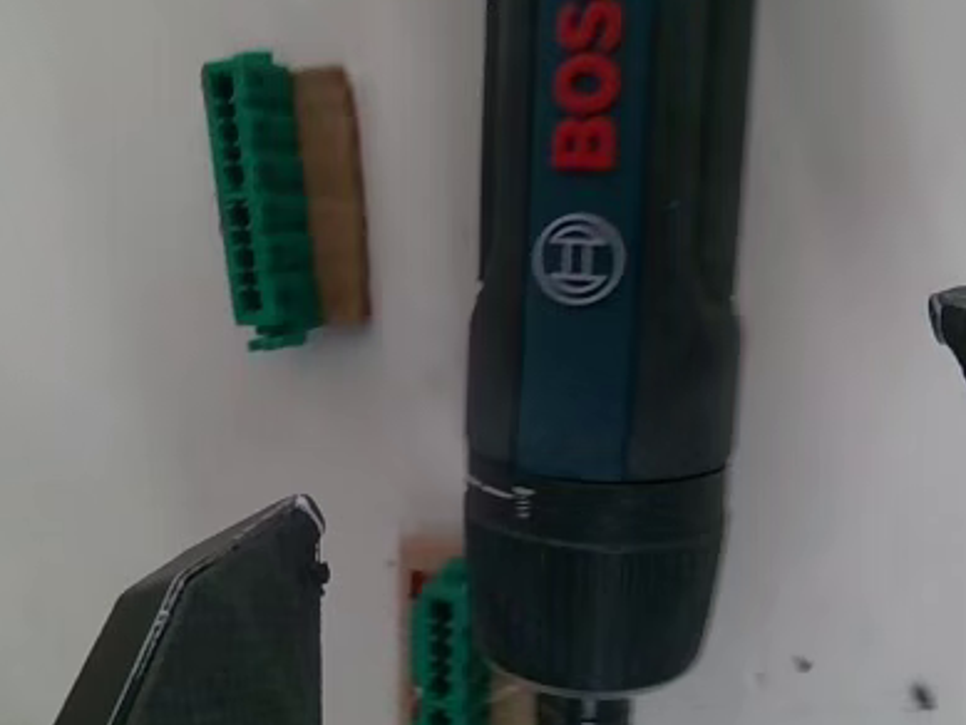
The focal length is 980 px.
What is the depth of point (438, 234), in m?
0.142
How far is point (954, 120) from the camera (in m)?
0.122
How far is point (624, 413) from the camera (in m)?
0.116
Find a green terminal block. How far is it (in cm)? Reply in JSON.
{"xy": [257, 160], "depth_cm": 13.9}
